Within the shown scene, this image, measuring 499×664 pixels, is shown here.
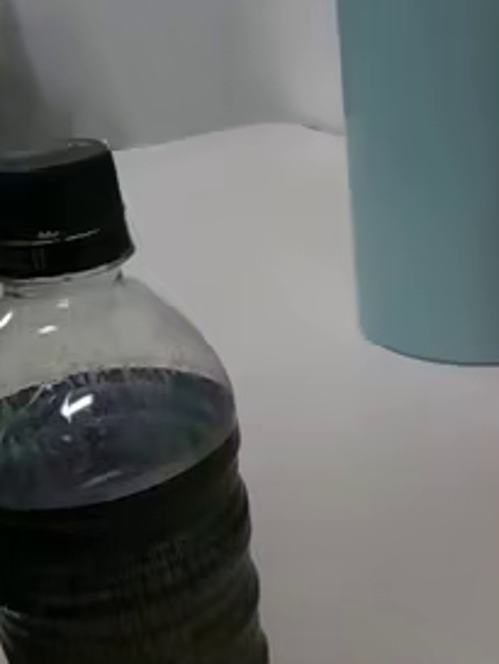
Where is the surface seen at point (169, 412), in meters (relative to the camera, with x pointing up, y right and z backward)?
(-0.018, -0.017, -0.207)

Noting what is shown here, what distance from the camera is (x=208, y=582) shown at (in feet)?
0.717

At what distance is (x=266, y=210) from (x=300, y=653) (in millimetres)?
554

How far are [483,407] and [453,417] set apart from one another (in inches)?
0.67

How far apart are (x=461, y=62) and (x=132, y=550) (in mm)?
326

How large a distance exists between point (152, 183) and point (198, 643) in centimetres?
77.2

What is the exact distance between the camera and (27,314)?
0.204 m

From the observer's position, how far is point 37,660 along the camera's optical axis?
221 millimetres

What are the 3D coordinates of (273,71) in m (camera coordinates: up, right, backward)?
(0.295, 0.030, -1.178)

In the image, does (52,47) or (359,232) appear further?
(52,47)

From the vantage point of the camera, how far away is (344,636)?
1.061ft

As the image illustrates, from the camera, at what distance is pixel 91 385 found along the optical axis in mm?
202

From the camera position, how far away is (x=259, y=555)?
1.226ft

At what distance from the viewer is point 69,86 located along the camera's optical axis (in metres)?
1.870

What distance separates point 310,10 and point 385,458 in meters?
0.748

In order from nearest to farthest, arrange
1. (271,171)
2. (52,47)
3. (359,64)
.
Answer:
(359,64)
(271,171)
(52,47)

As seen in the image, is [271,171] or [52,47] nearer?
[271,171]

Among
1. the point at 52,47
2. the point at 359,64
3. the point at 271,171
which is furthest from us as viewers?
the point at 52,47

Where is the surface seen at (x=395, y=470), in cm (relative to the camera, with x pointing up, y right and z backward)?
(-6.2, 6.5, -42.4)

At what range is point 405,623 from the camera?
12.83 inches

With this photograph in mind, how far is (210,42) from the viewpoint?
130.3 centimetres

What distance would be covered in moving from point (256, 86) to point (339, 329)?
708mm
